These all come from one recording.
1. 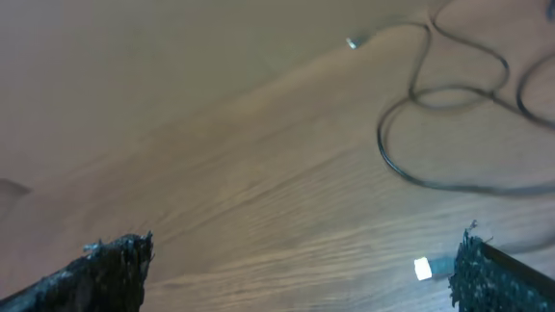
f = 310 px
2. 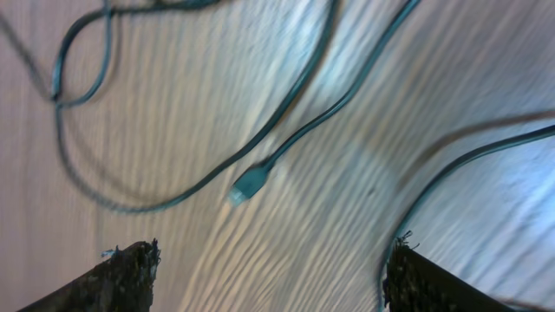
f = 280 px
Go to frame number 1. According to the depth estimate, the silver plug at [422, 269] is 12.1 inches from the camera.
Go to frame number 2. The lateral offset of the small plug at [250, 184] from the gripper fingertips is 0.7 inches left.
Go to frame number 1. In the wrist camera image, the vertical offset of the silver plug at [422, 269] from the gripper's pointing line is 6.9 inches down.
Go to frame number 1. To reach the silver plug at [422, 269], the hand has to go right.
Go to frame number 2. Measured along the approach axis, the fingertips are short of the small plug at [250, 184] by 4.2 inches.
